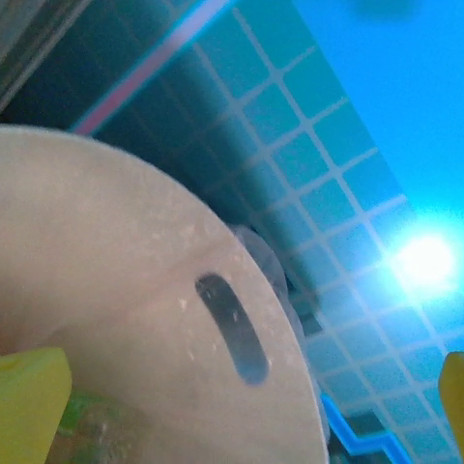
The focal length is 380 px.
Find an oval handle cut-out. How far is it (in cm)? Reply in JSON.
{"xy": [231, 329], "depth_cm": 27.5}
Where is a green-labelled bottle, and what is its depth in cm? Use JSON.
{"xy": [84, 425], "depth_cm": 28.9}
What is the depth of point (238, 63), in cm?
25.0
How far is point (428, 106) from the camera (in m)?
0.23
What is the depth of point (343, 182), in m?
0.26
